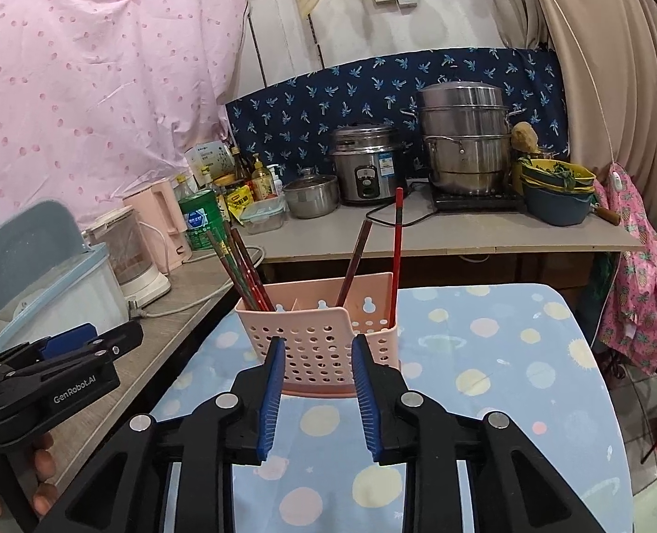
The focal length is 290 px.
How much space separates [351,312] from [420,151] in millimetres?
923

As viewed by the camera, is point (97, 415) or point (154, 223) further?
point (154, 223)

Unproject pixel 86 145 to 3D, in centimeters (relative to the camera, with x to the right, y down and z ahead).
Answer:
(-65.4, -33.8, 53.4)

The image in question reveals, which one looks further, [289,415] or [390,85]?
[390,85]

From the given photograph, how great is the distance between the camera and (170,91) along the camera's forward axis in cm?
83.2

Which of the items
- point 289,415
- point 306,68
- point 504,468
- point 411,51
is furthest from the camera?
point 306,68

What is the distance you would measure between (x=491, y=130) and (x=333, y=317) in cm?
68.1

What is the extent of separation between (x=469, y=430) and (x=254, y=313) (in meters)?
0.281

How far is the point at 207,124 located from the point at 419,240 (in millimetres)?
993

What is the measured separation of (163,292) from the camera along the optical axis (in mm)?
587

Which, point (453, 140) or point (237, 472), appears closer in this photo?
point (237, 472)

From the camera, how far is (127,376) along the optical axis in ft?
1.188

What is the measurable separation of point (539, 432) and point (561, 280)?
61.5 centimetres

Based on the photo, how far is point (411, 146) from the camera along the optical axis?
104.8cm

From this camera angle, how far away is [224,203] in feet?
3.294

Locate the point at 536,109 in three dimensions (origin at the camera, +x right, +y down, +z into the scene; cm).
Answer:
(76.9, -58.0, 74.7)

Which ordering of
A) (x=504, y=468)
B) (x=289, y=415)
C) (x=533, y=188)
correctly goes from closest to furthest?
1. (x=504, y=468)
2. (x=289, y=415)
3. (x=533, y=188)

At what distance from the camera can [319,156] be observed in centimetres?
118.6

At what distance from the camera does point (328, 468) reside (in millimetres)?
266

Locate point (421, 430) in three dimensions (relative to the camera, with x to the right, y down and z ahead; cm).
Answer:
(2.4, 4.2, 6.3)

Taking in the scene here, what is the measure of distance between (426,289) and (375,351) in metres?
0.259

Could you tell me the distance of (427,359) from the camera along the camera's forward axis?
0.381 metres

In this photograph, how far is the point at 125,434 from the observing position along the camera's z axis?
5.4cm
